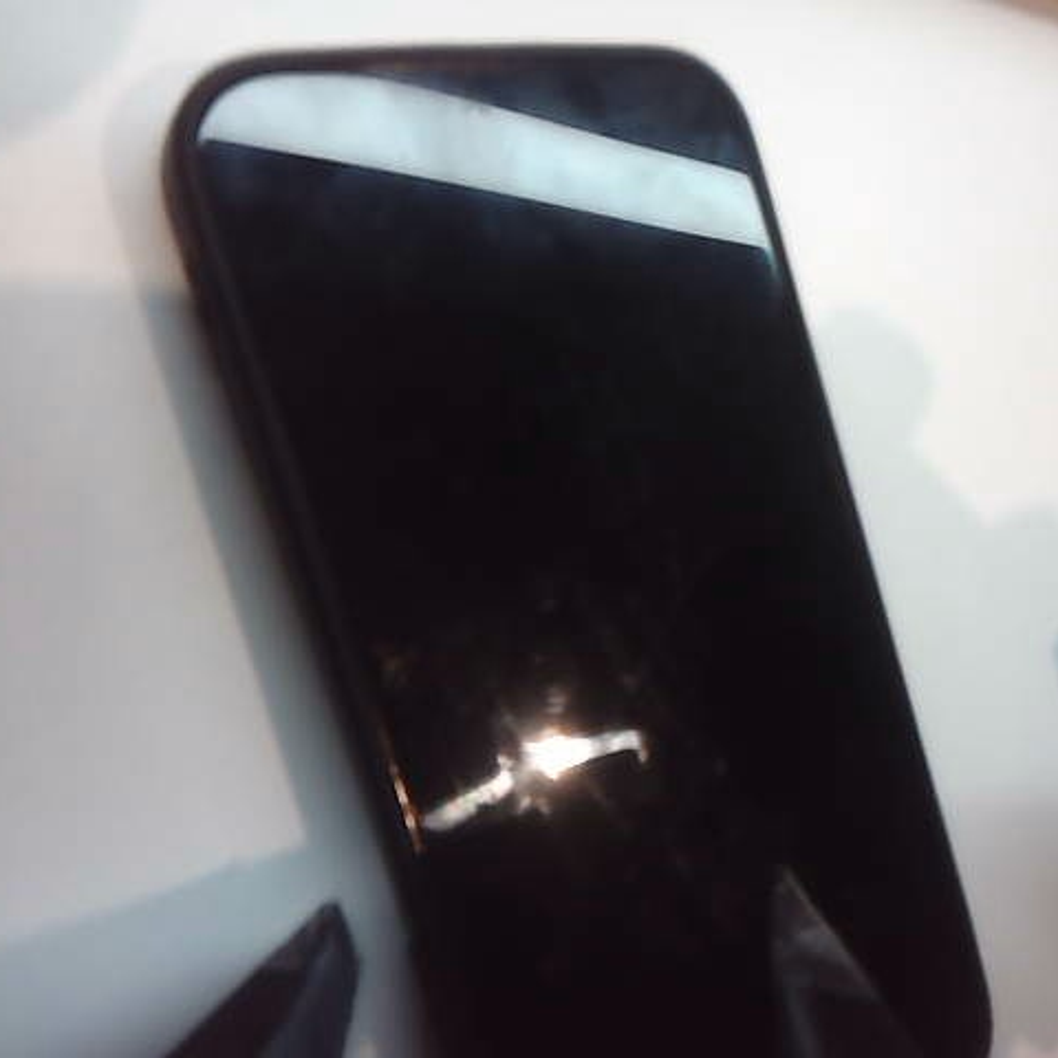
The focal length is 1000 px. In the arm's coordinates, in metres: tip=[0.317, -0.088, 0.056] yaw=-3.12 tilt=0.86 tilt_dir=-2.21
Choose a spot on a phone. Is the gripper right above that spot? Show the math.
Phone: pixel (552, 576)
Spot straight below the gripper: (478, 895)
Offset right in the picture ≈ 0.007 m
Offset up in the picture ≈ 0.036 m
Picture right, in the arm's axes = (cos(yaw), sin(yaw)) = (cos(-3.12), sin(-3.12)) = (-1.000, -0.022)
Picture up, in the arm's axes = (-sin(yaw), cos(yaw)) = (0.022, -1.000)
Move = offset right * picture right + offset up * picture up = 0.007 * (-1.000, -0.022) + 0.036 * (0.022, -1.000) = (-0.006, -0.036) m
New position = tip + move = (0.317, -0.088) + (-0.006, -0.036) = (0.311, -0.124) m
Length of the move = sqrt((-0.006)^2 + (-0.036)^2) = 0.036 m
Lined up (within 0.02 m)? 0.036 >= 0.02, so no
